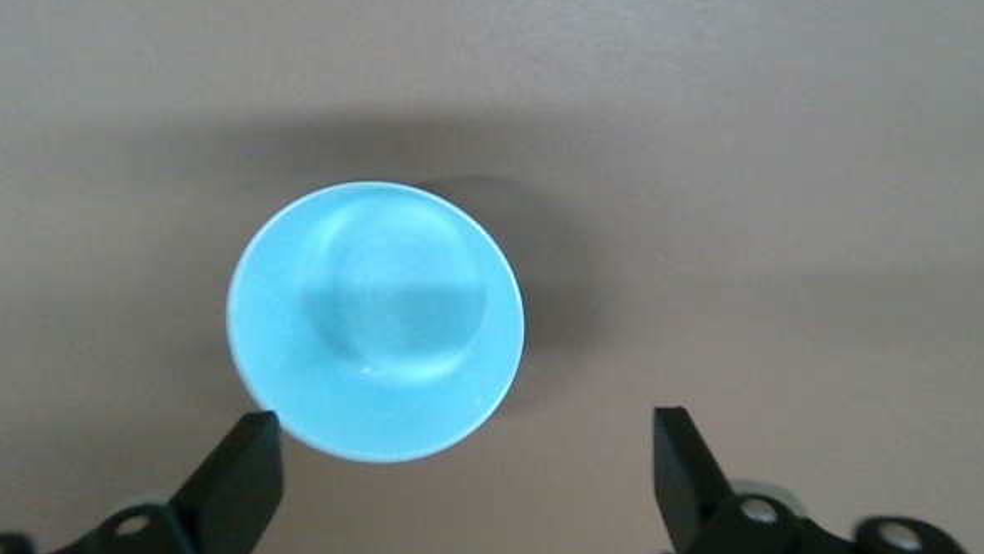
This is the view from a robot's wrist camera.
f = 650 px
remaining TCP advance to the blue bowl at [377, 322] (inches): 5.9
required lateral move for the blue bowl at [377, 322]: left
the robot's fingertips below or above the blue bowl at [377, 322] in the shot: below
